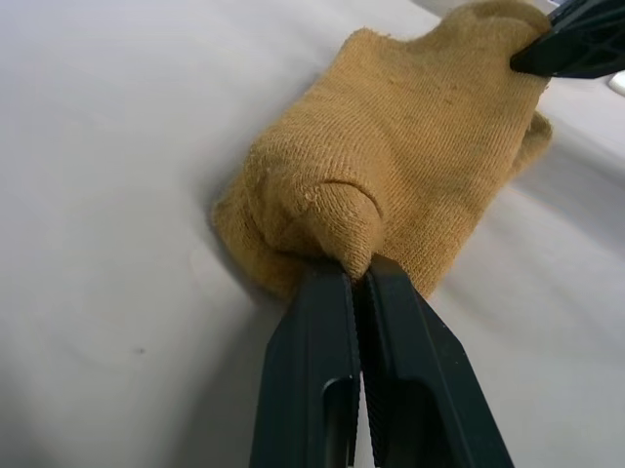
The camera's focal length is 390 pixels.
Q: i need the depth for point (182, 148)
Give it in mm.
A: About 133 mm
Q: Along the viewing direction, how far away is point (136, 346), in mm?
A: About 86 mm
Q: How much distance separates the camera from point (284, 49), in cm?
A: About 21.1 cm
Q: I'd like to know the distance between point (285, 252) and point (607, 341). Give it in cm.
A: About 11.0 cm
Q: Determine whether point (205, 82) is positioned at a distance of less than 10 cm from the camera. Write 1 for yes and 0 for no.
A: 0
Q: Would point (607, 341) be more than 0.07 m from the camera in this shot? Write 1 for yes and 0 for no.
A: 1
